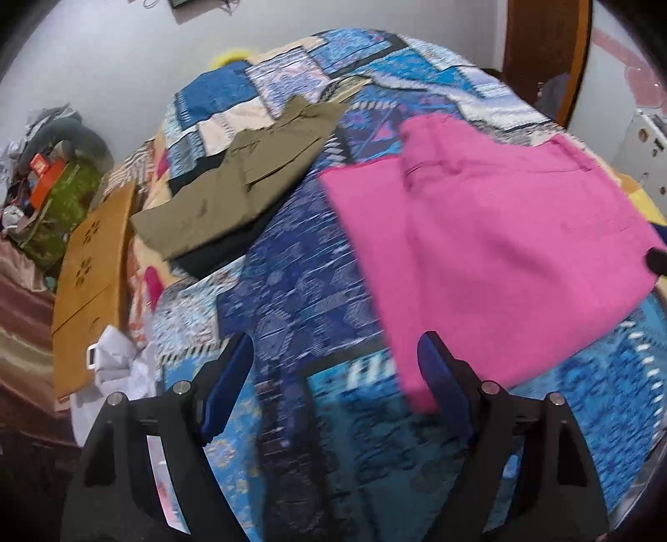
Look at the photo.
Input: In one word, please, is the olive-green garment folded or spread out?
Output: Folded
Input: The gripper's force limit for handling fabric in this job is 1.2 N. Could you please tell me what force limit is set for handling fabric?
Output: The force limit for handling fabric is 1.2 N.
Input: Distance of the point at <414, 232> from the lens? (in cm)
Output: The camera is separated from the point at <414, 232> by 13.6 centimeters.
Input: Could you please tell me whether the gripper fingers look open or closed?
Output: They look open.
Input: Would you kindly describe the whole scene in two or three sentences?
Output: A bed with a blue patchwork-style patterned cover has a bright pink cloth item and an olive-green garment lying on it, with something black beneath the green one. A brown cardboard-like piece, a white bag and some clutter are at the left side, with a pale wall behind. Dark gripper fingers reach in from the bottom of the view.
